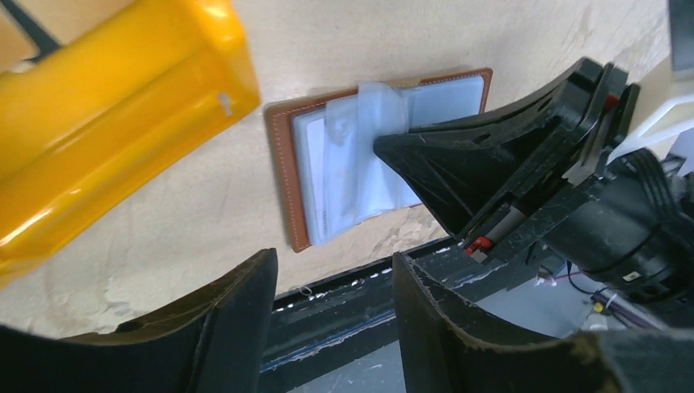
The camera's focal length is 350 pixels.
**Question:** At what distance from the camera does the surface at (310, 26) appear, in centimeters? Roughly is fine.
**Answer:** 18 cm.

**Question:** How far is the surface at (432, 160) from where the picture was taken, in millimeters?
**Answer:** 207 mm.

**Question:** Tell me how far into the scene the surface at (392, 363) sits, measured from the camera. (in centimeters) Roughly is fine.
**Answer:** 41 cm.

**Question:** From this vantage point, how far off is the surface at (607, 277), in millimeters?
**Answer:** 162 mm.

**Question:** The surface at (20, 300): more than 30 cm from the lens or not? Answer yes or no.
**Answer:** No.

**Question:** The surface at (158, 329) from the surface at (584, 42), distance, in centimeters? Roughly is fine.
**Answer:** 38 cm.

